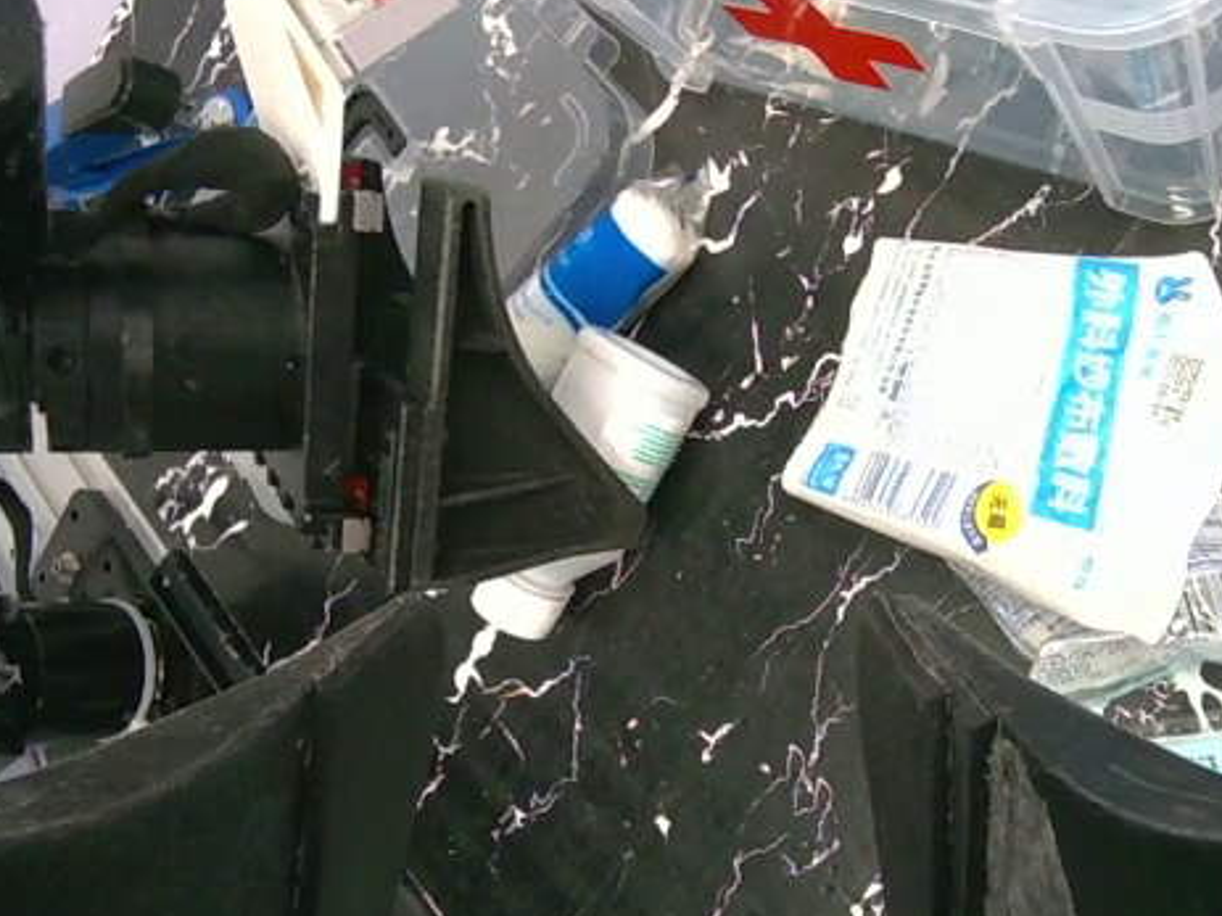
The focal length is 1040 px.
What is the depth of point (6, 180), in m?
0.18
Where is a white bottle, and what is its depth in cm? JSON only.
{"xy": [624, 394], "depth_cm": 31.4}
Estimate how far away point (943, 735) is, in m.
0.10
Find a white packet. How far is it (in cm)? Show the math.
Location: (1033, 413)
Edges: (968, 567), (1093, 258)
Apparent size = √((1093 − 968)² + (567 − 258)²) = 333 px
Physical size ≈ 8.7 cm
Distance = focal length × physical size / apparent size = 1040 × 8.7 / 333 = 27.2 cm
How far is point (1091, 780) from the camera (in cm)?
7.8
